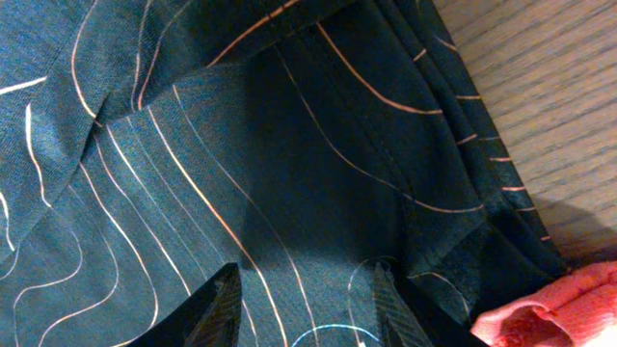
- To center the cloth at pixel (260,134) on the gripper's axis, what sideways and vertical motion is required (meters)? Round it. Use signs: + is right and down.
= [-0.01, -0.04]
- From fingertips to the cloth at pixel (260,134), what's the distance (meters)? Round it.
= 0.05
